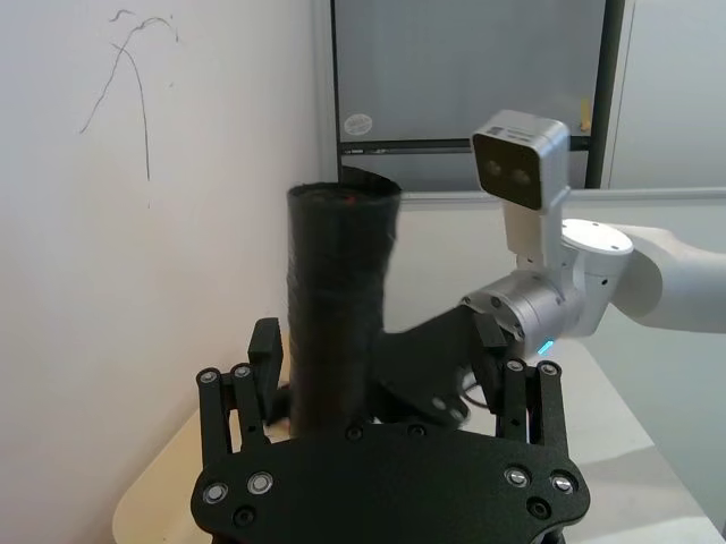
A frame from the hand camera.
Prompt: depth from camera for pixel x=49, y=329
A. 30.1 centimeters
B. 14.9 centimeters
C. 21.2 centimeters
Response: A.

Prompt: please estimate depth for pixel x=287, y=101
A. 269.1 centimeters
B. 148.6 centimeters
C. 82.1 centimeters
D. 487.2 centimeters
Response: C.

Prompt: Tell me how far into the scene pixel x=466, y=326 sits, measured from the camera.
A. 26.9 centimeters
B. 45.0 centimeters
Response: A.

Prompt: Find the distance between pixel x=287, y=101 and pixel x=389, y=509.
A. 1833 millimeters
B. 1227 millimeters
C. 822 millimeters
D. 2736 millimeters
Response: C.

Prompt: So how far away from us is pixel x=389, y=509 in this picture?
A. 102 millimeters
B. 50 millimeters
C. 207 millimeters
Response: A.

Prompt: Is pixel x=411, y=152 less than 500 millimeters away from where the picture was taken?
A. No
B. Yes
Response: A.

